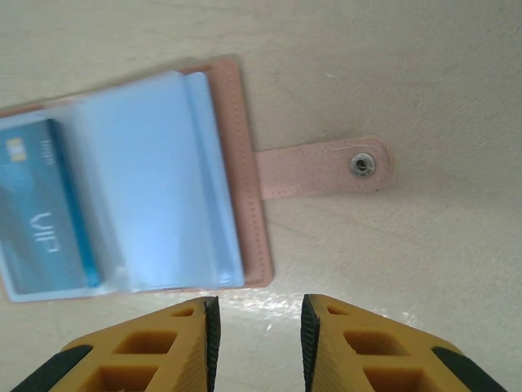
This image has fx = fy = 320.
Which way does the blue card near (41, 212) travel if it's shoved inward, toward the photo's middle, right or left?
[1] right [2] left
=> 1
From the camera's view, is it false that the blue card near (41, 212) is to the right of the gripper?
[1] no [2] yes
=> 2
